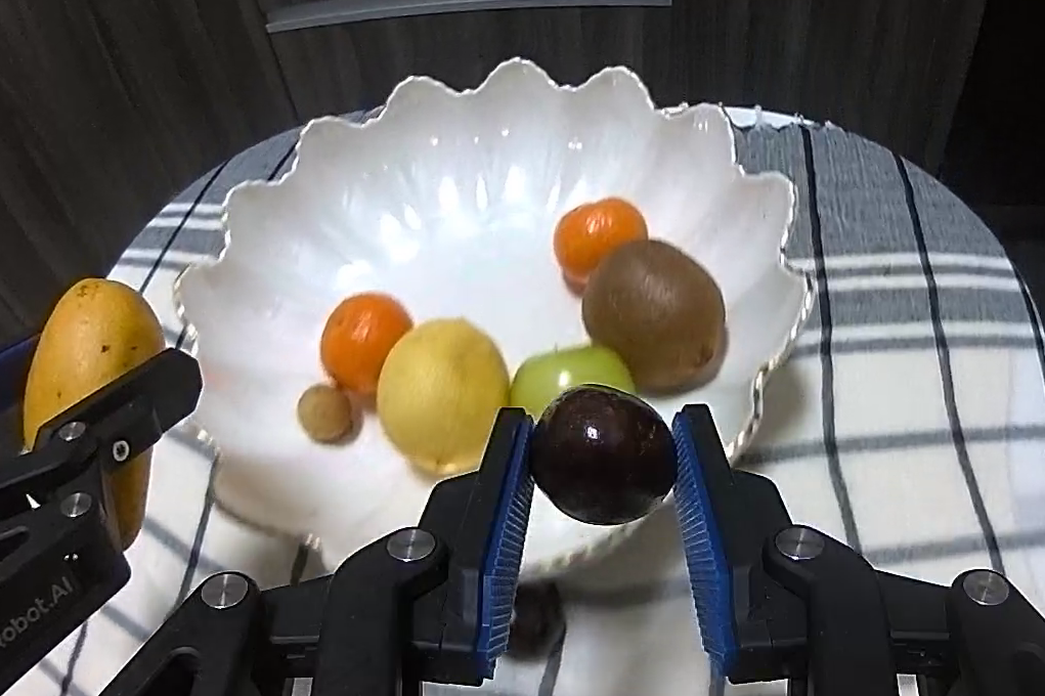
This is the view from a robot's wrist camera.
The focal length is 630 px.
Operator: Is it correct to say that the dark purple round fruit at pixel (x=603, y=457) sits nearer to the camera than the small brown fruit at pixel (x=329, y=412)?
(a) yes
(b) no
Robot: a
Operator: In image pixels, stepping by dx = x of the small brown fruit at pixel (x=329, y=412) minus x of the dark purple round fruit at pixel (x=603, y=457) moves you which way, left or right?
(a) left
(b) right
Robot: a
Operator: Is the sign of range_to(the dark purple round fruit at pixel (x=603, y=457)) minus range_to(the kiwi at pixel (x=654, y=313)) negative or positive?
(a) positive
(b) negative
Robot: b
Operator: If the aim is to nudge the kiwi at pixel (x=654, y=313) so it ends up nearer the yellow fruit at pixel (x=444, y=395), should the gripper contact the kiwi at pixel (x=654, y=313) on its right or left side from the camera's perspective?
(a) right
(b) left
Robot: a
Operator: In a mirrored, selfie-style preview of this shot, which way from the yellow fruit at pixel (x=444, y=395) is the kiwi at pixel (x=654, y=313): right or left?
(a) left
(b) right
Robot: a
Operator: Is it wrong to say that the mango at pixel (x=91, y=364) sits left of the dark purple round fruit at pixel (x=603, y=457) from the camera's point of view?
(a) yes
(b) no
Robot: b
